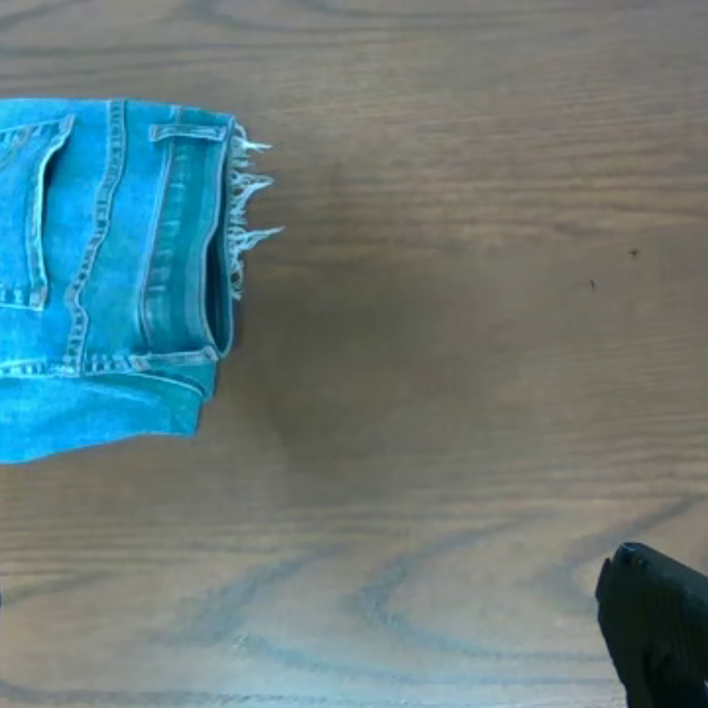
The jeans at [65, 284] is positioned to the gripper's left.
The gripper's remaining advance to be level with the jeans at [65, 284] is 30.0 centimeters.
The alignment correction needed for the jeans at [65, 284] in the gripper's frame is 14.3 centimeters left and 6.2 centimeters down.
